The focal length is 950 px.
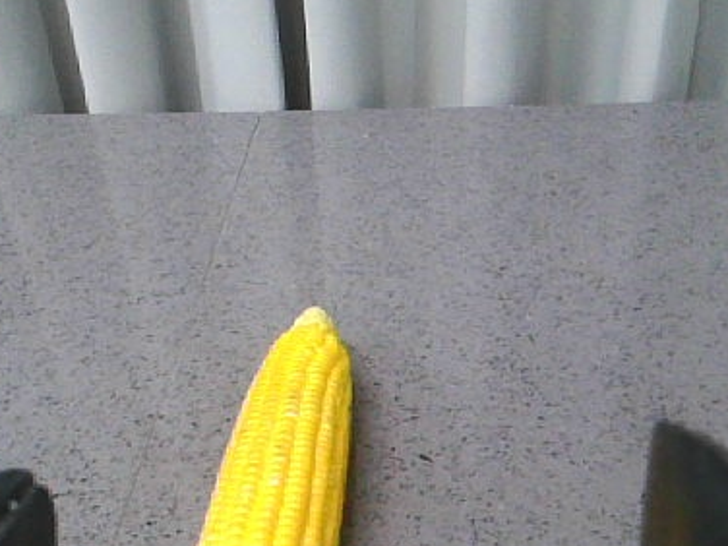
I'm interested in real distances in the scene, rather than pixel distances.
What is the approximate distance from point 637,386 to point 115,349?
0.256 meters

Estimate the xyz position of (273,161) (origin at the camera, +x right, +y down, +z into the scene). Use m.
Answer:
(-0.061, -0.076, 0.648)

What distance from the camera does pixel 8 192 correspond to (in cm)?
62.2

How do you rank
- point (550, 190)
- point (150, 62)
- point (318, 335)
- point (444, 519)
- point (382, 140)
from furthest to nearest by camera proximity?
1. point (150, 62)
2. point (382, 140)
3. point (550, 190)
4. point (318, 335)
5. point (444, 519)

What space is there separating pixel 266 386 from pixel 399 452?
0.228 feet

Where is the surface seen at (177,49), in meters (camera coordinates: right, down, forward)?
(-0.143, -0.171, 0.724)

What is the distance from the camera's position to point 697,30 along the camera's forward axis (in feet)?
2.295

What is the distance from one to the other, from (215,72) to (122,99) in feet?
0.253

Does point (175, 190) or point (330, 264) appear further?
point (175, 190)

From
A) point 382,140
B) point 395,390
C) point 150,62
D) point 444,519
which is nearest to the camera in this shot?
point 444,519

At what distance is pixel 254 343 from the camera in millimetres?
482

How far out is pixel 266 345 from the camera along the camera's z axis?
48.0cm

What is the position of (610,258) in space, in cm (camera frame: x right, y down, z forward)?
(13.7, -0.8, 53.5)

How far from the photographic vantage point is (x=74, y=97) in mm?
750

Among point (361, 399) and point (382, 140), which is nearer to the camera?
point (361, 399)

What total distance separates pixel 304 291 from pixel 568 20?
0.315 m

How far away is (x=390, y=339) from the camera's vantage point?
0.481 m

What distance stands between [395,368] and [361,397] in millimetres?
26

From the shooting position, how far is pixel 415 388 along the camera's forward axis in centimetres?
45.0

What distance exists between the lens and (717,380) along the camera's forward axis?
0.448m

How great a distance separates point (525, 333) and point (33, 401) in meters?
0.242

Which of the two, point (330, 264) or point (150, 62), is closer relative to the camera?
point (330, 264)

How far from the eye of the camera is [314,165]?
2.100 feet
